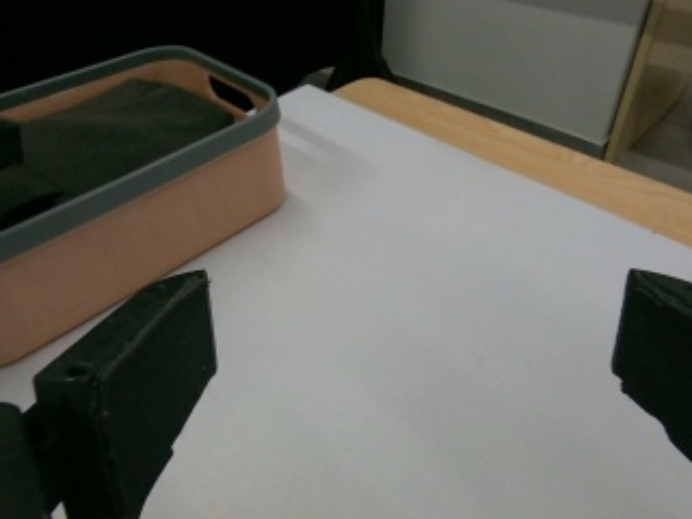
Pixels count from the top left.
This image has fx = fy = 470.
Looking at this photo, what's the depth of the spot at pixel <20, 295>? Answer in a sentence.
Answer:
Seen from the camera, the spot at pixel <20, 295> lies at a depth of 0.279 m.
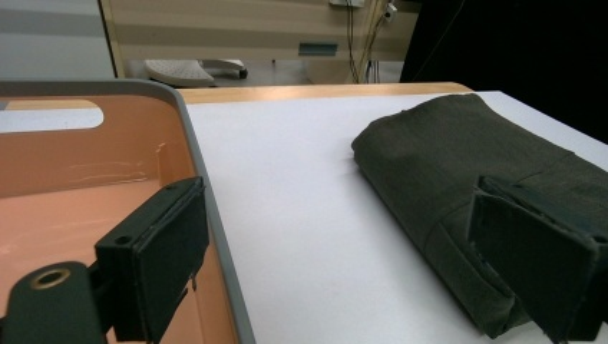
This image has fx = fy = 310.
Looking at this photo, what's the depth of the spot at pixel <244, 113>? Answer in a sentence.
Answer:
Seen from the camera, the spot at pixel <244, 113> lies at a depth of 0.398 m.
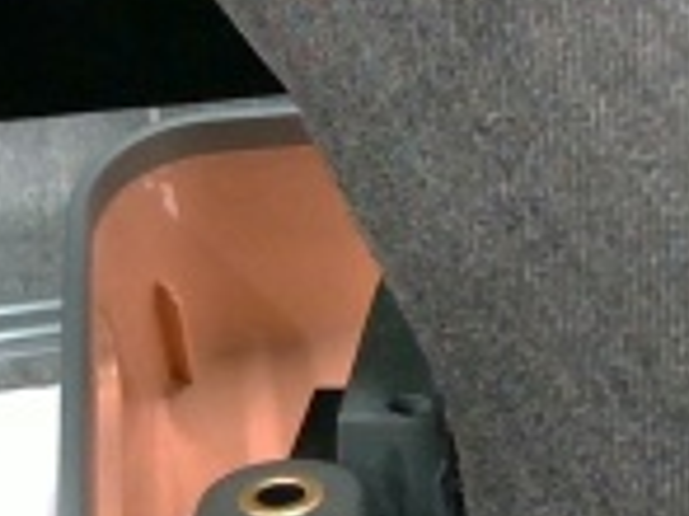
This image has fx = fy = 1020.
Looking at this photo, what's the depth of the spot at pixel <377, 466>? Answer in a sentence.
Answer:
Seen from the camera, the spot at pixel <377, 466> lies at a depth of 0.079 m.
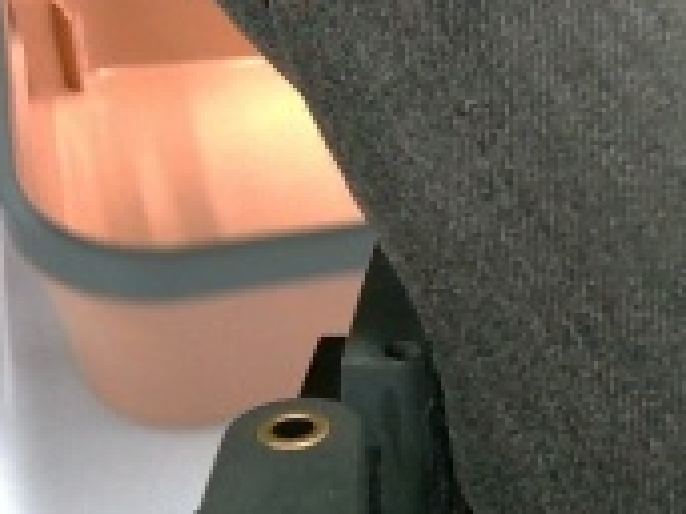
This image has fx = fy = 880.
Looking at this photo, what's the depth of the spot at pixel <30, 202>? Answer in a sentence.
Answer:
Seen from the camera, the spot at pixel <30, 202> lies at a depth of 0.213 m.
